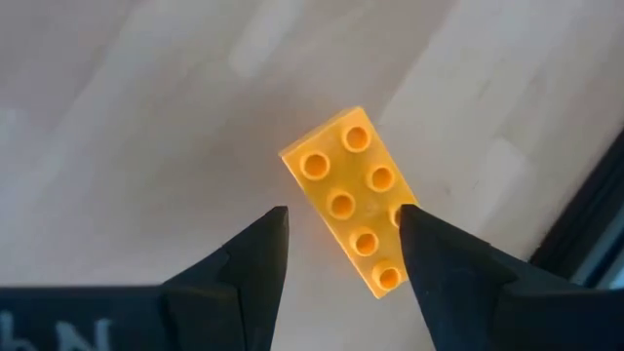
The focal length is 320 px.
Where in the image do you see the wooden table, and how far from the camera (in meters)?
(128, 116), 0.111 meters

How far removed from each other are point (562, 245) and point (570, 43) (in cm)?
8.7

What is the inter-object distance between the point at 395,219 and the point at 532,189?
73mm

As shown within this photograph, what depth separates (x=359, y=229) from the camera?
0.366ft

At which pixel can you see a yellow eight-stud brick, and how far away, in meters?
(355, 198), 0.110 meters

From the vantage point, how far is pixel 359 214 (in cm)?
11.1

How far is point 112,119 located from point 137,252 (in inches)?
1.95

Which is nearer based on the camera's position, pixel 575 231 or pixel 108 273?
pixel 108 273

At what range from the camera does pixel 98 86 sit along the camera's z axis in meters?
0.11

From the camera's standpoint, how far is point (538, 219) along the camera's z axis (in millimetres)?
141

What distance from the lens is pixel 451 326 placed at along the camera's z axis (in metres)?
0.07

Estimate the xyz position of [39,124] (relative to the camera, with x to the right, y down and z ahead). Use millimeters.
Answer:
(-94, -17, 108)

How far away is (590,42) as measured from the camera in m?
0.13

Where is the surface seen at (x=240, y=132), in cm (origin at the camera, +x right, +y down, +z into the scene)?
(-2.7, -1.6, 11.8)

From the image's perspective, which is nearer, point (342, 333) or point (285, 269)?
point (285, 269)

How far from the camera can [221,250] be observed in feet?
0.25

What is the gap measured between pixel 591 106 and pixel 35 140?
8.60 inches

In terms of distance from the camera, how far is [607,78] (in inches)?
5.32

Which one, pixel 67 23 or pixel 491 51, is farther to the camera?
pixel 491 51
